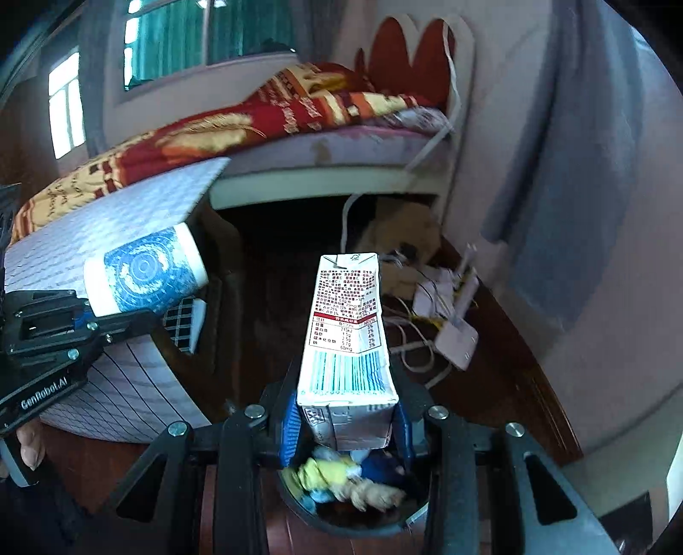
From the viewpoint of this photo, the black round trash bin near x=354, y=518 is 337 millimetres away.
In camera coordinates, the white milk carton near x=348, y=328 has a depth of 116 millimetres.
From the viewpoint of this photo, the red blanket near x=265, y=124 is 569 millimetres away.
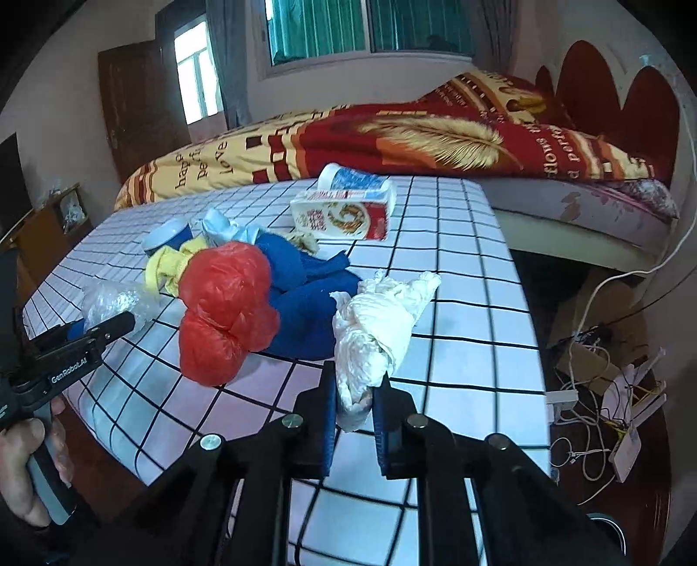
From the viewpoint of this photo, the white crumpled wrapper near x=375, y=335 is 112 millimetres away.
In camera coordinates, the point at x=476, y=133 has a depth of 421 millimetres.
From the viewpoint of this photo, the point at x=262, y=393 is 166 millimetres away.
